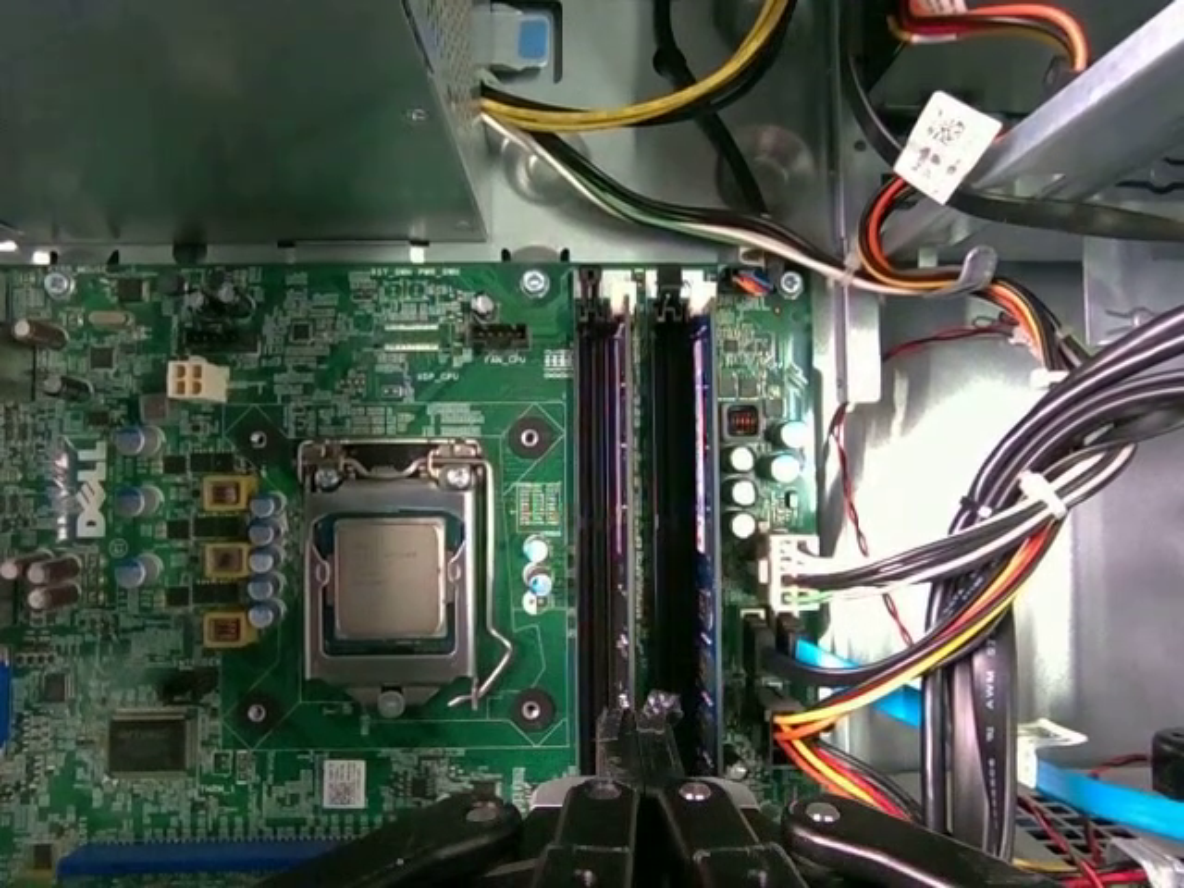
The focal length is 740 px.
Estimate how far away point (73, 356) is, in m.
0.203
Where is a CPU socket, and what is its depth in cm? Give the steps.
Location: (396, 509)
Opposite edges: (394, 439), (394, 690)
Span in pixels = 690 − 439 = 251 px
Real span ≈ 6.8 cm
Depth = focal length × real span ÷ span in pixels = 740 × 6.8 ÷ 251 = 20.0 cm
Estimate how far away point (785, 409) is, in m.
0.207
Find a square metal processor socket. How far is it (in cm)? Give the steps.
Location: (389, 559)
Opposite edges: (390, 518), (390, 639)
Span in pixels = 639 − 518 = 121 px
Real span ≈ 3.2 cm
Depth = focal length × real span ÷ span in pixels = 740 × 3.2 ÷ 121 = 19.6 cm
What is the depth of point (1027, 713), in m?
0.223
